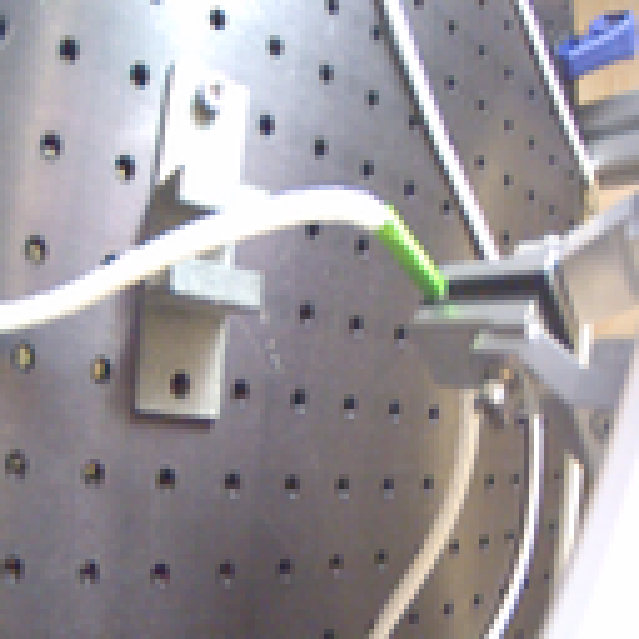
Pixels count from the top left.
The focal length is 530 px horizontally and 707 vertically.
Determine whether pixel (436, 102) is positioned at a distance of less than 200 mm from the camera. No
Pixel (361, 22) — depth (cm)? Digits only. 21.5
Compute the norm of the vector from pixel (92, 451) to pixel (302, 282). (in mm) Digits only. 89
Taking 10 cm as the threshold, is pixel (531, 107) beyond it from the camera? Yes
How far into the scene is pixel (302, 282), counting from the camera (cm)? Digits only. 19.7
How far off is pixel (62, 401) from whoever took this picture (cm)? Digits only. 14.6
